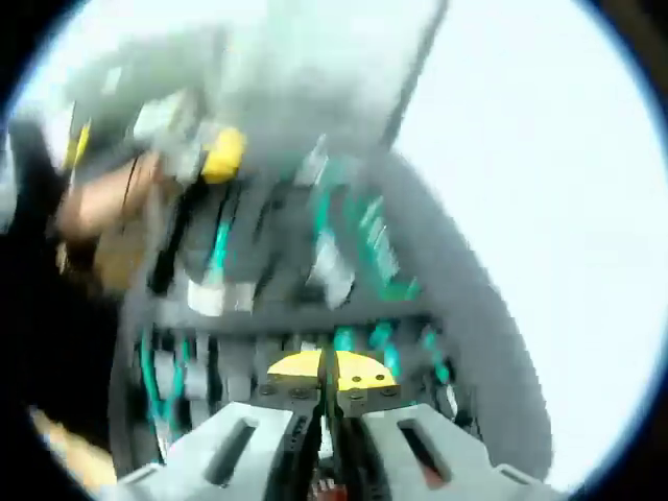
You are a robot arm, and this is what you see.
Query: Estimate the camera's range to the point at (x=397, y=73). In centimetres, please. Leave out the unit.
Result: 66
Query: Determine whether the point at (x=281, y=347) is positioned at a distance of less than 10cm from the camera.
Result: No.
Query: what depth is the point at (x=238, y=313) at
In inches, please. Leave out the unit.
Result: 8
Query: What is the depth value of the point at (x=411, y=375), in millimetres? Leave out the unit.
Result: 190
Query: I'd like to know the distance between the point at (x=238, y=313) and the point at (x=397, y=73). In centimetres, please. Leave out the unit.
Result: 98
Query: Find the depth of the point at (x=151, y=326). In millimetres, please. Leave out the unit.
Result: 151
